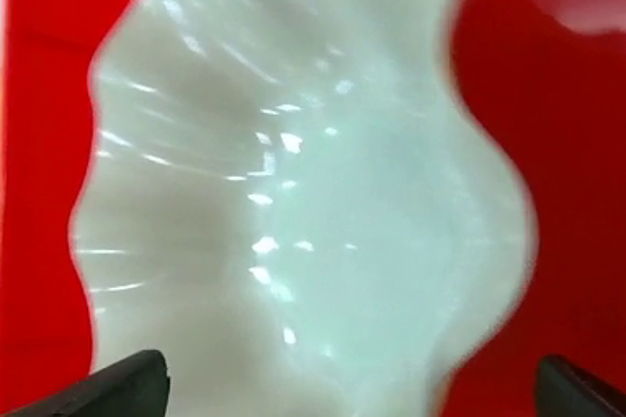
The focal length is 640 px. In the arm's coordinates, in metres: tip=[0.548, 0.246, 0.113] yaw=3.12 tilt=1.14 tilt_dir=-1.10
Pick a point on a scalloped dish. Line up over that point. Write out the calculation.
Scalloped dish: at (301, 219)
Where the gripper would land: (531, 355)
Error right in the picture ≈ -0.099 m
Error up in the picture ≈ 0.052 m
Picture right, in the arm's axes = (cos(yaw), sin(yaw)) = (cos(3.12), sin(3.12)) = (-1.000, 0.022)
Picture up, in the arm's axes = (-sin(yaw), cos(yaw)) = (-0.022, -1.000)
Move = error right × picture right + error up × picture up = -0.099 × (-1.000, 0.022) + 0.052 × (-0.022, -1.000) = (0.098, -0.054) m
Target = tip + move = (0.548, 0.246) + (0.098, -0.054) = (0.646, 0.192) m
Length of the move = √(0.098² + (-0.054)²) = 0.112 m
Lined up before moving (within 0.02 m)? 0.112 ≥ 0.02, so no
